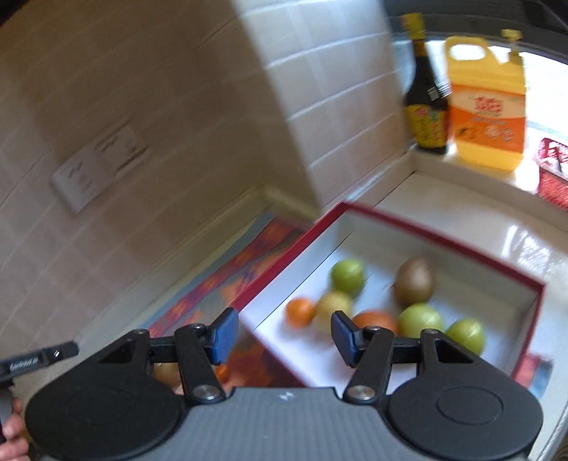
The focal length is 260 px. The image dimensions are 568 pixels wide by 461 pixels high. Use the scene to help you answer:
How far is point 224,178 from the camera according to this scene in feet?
1.639

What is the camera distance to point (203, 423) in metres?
0.046

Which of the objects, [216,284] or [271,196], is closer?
[216,284]

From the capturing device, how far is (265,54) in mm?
252

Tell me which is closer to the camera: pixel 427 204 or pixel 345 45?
pixel 345 45

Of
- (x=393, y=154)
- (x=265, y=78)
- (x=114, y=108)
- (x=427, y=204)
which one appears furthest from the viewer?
(x=393, y=154)

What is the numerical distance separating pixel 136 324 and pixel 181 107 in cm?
41.9

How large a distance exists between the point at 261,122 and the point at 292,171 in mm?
91

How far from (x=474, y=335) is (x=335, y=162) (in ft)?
0.996

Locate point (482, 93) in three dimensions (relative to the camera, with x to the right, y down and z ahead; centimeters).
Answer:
(30.5, -24.7, 26.5)

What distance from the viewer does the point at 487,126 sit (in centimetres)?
29.8

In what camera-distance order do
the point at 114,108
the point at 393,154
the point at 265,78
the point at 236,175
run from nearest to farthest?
the point at 265,78 → the point at 114,108 → the point at 393,154 → the point at 236,175

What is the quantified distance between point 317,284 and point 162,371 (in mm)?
254

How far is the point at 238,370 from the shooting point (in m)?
0.324

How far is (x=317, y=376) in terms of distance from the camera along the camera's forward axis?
0.921 feet

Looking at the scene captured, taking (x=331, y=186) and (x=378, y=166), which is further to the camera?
(x=378, y=166)

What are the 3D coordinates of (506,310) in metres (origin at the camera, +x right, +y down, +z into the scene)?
(0.267, 0.069, 0.231)

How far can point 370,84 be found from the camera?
35.2 centimetres

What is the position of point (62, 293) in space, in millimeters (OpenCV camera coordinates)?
(-434, 79, 380)

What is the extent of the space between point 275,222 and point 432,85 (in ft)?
1.248

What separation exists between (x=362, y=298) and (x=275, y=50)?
1.103ft

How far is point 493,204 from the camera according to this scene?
0.350 meters

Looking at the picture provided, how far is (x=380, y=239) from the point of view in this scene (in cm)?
37.2
